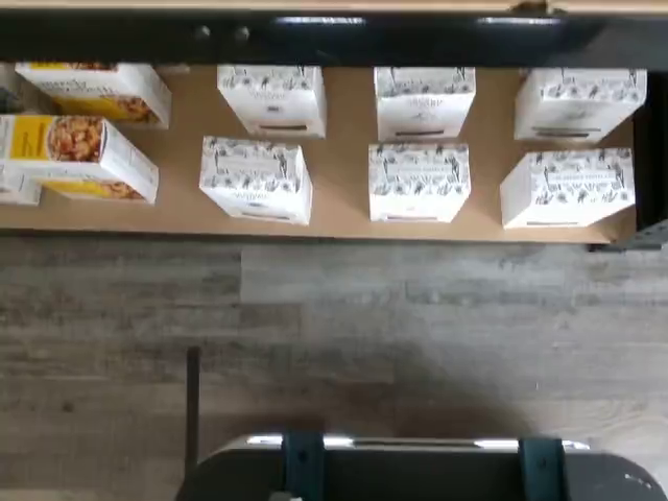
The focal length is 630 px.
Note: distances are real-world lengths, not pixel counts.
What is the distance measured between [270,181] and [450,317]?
385mm

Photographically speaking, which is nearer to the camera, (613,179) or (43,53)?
(43,53)

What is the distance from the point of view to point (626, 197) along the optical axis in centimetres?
75.3

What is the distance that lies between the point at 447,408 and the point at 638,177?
438 mm

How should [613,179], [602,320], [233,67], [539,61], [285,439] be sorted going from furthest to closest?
[602,320], [233,67], [613,179], [285,439], [539,61]

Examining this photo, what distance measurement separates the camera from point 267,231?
0.951 m

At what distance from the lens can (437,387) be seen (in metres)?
0.973

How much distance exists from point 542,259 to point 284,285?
0.409m

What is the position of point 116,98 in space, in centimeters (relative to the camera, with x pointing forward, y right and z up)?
(86.7, -31.0, 22.3)

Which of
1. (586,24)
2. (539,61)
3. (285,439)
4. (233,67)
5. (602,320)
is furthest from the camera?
(602,320)

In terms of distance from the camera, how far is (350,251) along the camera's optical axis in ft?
3.309

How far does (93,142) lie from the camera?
0.768m

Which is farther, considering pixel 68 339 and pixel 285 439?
pixel 68 339

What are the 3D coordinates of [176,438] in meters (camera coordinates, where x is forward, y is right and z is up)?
(0.984, -0.258, -0.275)

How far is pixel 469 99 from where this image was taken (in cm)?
79.7

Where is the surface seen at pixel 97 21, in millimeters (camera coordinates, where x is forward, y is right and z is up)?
(321, -124, 122)

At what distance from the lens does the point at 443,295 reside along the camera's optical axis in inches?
39.03

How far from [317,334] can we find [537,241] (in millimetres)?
364

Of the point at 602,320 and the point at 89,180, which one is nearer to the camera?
the point at 89,180

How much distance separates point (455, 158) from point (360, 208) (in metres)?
0.221

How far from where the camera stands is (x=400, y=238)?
95.0cm

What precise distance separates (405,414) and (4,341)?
650 mm

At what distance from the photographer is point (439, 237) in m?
0.940
